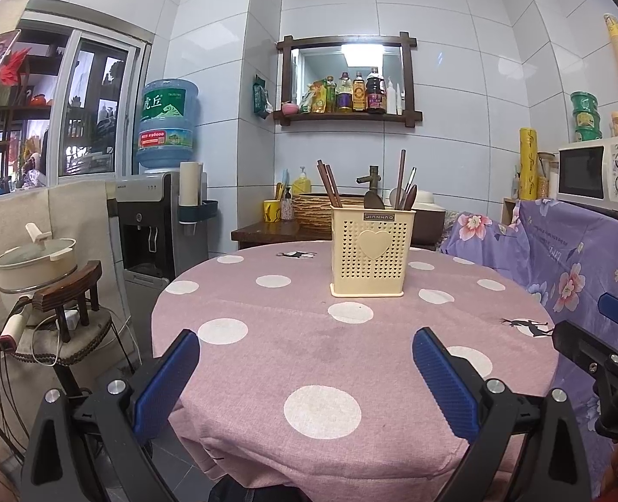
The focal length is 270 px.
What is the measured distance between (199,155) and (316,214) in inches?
23.99

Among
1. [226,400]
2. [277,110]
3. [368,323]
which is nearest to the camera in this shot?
[226,400]

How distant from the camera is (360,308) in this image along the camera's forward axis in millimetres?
415

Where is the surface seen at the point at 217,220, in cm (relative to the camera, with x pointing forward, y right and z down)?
(113.1, -40.6, -13.8)

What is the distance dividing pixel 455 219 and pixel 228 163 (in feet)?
3.180

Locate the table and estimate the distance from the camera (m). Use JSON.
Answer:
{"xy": [262, 364], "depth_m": 0.273}

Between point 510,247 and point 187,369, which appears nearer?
point 187,369

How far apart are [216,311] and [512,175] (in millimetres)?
1517

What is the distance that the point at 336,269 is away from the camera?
446 mm

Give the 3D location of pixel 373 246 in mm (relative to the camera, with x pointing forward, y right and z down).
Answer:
(432, 107, -8)

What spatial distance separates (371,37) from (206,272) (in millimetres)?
1422

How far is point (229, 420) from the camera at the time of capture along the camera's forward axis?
7.42 inches

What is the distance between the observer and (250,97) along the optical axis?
3.443 feet

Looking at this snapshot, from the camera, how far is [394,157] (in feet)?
4.104

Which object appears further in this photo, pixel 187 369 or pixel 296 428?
pixel 296 428

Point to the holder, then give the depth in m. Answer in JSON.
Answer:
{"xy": [373, 252], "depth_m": 0.435}

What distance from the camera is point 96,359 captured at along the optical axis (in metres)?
0.786

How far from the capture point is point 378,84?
42.41 inches

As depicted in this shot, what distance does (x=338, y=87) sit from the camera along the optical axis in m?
1.170
